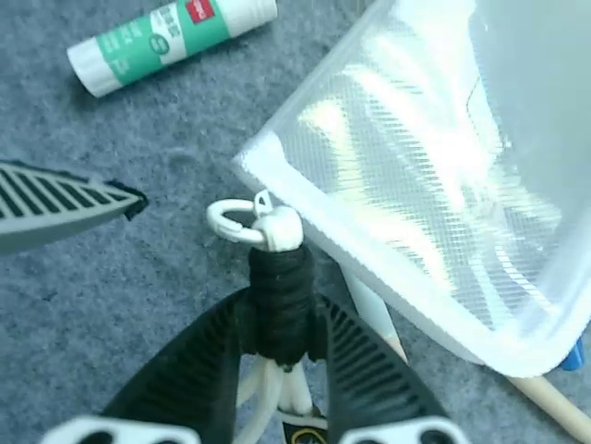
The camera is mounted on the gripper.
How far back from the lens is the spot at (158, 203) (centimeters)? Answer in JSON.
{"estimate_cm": 17.8}
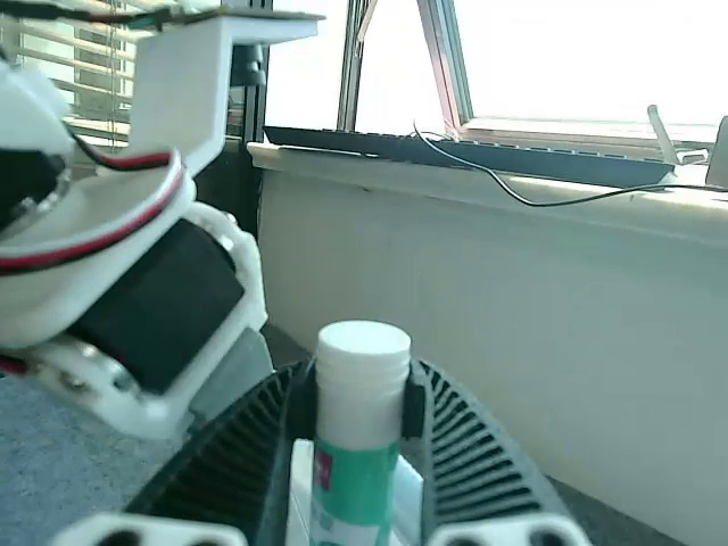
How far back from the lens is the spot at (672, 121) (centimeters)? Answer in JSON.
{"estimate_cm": 77.2}
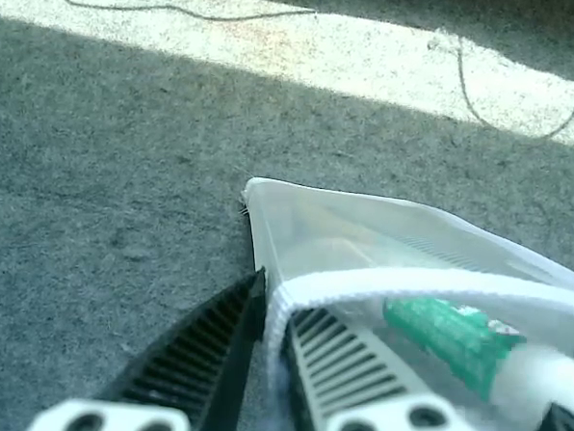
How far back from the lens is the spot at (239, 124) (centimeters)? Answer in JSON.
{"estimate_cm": 31.9}
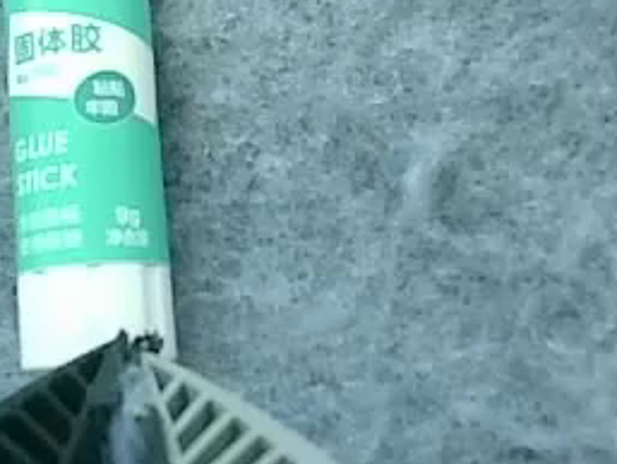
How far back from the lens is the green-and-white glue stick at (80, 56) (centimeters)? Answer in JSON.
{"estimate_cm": 13.2}
